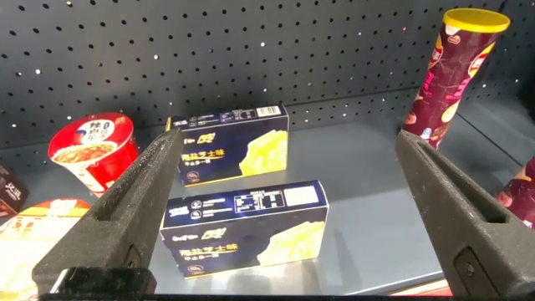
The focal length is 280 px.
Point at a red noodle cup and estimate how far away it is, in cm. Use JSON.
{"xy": [94, 146], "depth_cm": 32.4}
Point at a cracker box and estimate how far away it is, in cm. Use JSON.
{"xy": [240, 229], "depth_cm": 26.0}
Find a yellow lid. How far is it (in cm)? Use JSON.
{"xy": [476, 20], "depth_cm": 33.4}
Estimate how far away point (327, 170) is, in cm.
43.5
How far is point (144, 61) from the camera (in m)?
0.369
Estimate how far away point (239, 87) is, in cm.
42.7
